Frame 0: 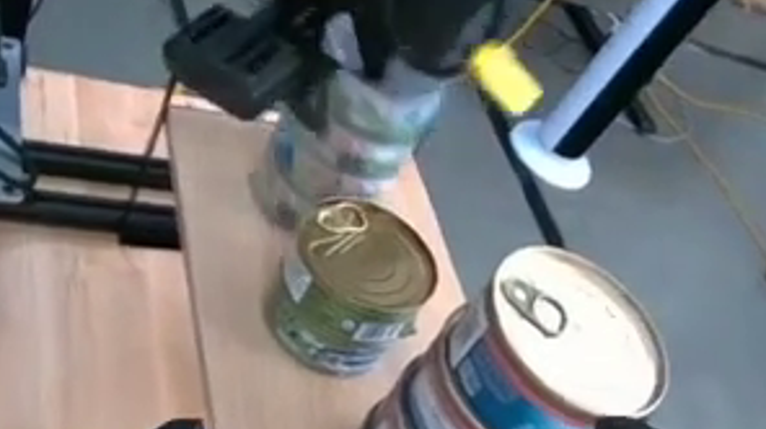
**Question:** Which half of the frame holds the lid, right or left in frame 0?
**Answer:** Right.

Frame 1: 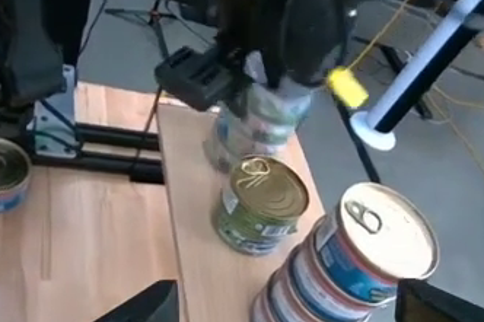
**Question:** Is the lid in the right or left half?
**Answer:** Right.

